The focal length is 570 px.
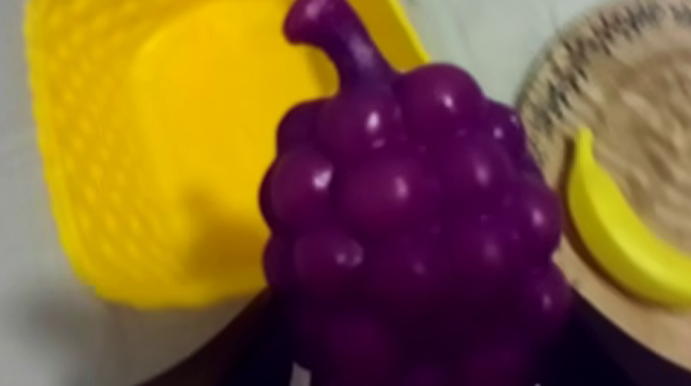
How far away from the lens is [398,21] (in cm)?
26.3

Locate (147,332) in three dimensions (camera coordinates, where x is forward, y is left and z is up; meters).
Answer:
(0.338, 0.127, -0.089)

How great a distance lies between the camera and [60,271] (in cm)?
35.0

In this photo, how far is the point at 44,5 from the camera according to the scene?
0.284 m

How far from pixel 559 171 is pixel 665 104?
110 mm

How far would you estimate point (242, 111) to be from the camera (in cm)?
37.2

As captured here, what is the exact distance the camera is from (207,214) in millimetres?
354

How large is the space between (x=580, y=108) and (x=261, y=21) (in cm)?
23.2

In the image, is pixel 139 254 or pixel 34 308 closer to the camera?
pixel 139 254

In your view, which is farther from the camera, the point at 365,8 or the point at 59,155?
the point at 365,8

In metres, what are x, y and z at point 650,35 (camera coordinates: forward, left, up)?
(0.368, -0.228, 0.120)

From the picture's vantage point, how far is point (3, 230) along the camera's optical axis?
359 millimetres

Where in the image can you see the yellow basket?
(159,117)

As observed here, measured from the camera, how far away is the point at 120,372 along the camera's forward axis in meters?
0.332

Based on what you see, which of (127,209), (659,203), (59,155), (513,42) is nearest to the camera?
(59,155)

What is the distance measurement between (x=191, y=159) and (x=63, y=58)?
10.9 cm

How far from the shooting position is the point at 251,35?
386 mm

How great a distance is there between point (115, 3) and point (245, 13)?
0.096 meters

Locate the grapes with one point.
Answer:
(407,241)
